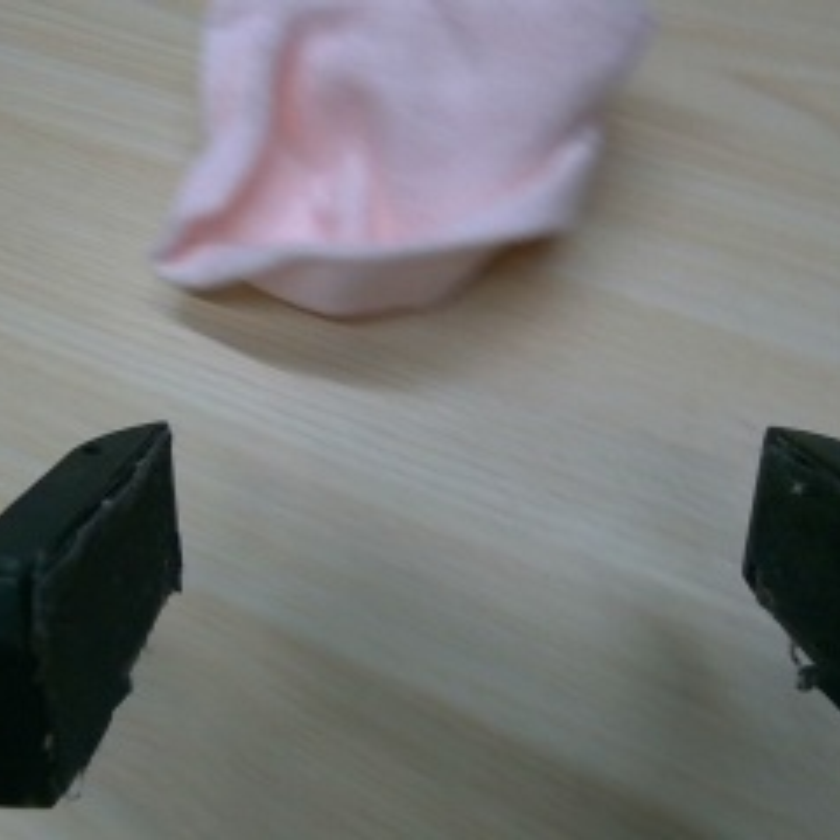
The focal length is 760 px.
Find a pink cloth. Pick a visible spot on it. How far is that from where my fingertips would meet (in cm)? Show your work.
Where the fingertips would meet: pixel (453, 478), depth ≈ 11.2 cm
Pink cloth: pixel (404, 131), depth ≈ 13.7 cm
Ahead = object depth - fingertip depth = 13.7 - 11.2 = 2.5 cm
Right of the fingertips ≈ -0.7 cm
Down from the fingertips ≈ -6.1 cm
Total distance = √(ahead² + right² + down²) = √(2.5² + (-0.7)² + (-6.1)²) = 6.6 cm
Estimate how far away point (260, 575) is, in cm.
12.5
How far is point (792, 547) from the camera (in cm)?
8.4
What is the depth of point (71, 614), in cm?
6.7
